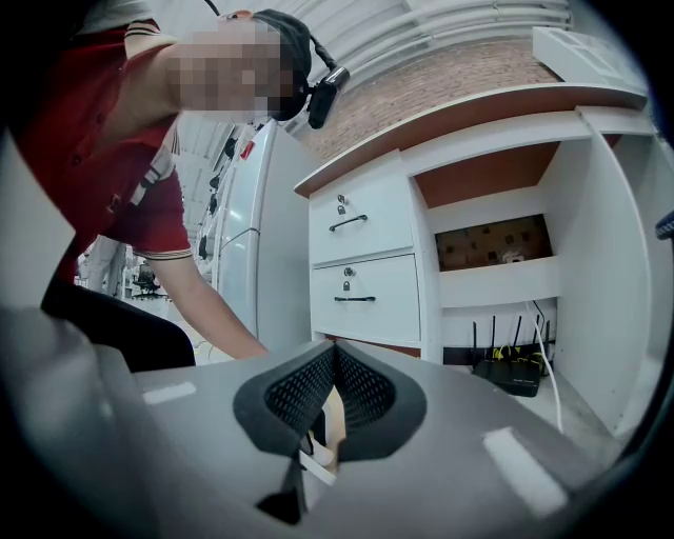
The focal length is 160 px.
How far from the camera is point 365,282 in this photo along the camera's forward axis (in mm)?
363

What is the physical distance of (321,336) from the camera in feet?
1.466

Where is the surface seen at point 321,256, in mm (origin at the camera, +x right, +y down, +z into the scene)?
(-46, -26, 451)

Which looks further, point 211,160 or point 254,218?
point 211,160

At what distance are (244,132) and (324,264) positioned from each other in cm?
177.3

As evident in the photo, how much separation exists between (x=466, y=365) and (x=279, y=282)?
3.217ft

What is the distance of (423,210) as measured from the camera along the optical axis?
0.466 meters

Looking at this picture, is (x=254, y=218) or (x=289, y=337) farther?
(x=289, y=337)

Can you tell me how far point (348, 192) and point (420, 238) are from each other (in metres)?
0.234

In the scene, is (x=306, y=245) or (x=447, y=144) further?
(x=306, y=245)

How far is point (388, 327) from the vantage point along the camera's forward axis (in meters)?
0.320

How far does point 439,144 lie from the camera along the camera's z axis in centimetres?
27.8

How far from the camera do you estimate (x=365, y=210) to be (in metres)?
0.371

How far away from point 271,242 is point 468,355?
1079 millimetres

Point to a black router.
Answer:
(508, 373)

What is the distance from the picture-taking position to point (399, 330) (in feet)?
0.995

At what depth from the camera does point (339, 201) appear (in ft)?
1.284

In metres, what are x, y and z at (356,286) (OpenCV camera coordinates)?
(0.045, 0.052, 0.379)
